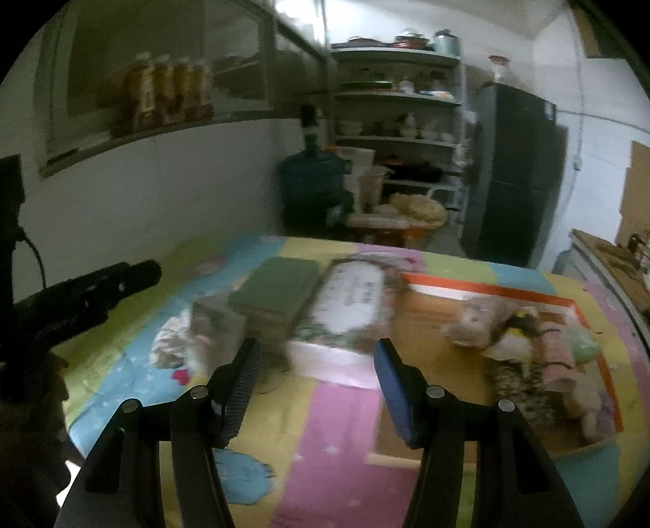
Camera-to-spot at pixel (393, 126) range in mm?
It's roughly 1606 millimeters from the lens.
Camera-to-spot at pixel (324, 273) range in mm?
The depth is 274 millimeters.
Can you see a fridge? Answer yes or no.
Yes.
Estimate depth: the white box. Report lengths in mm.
It's 193 millimeters away.
